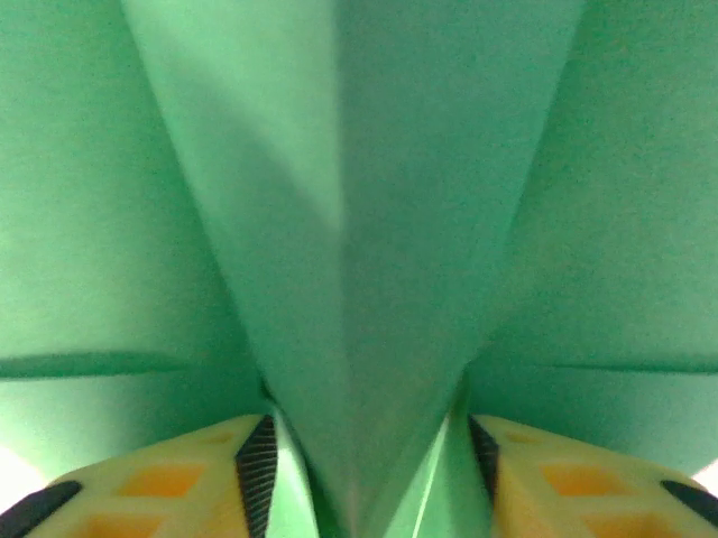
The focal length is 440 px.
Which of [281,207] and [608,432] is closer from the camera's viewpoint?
[281,207]

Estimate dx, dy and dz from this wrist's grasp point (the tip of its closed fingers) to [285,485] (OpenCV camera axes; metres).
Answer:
(-0.018, 0.012, 0.003)

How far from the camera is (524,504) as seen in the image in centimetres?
6.1

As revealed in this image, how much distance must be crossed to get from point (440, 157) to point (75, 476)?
7.2cm

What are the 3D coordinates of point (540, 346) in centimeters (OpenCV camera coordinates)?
(3.5, 1.4, 8.6)

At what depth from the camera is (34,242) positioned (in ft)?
0.23

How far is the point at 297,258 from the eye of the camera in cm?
7.0

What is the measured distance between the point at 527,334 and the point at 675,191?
0.116ft

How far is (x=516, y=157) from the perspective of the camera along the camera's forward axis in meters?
0.07

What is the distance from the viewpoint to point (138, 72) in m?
0.07

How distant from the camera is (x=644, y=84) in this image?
0.07 m

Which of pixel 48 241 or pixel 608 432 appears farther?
pixel 608 432

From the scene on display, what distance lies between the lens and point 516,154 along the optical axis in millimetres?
71

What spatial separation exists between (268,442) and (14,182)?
0.06 m

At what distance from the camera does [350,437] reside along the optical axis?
0.08m

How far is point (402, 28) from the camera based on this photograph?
57 millimetres

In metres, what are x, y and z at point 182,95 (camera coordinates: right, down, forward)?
(-0.027, -0.027, 0.066)

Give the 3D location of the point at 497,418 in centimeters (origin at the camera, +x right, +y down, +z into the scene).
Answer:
(2.6, 2.8, 8.4)

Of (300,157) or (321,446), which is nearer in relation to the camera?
(300,157)

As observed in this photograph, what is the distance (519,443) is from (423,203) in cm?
4.4

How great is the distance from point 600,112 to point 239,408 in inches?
3.35

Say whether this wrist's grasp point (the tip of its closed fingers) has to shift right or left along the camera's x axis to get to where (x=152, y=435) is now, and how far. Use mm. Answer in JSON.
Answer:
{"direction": "left", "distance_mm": 44}

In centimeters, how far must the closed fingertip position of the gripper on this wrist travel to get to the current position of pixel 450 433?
1.8
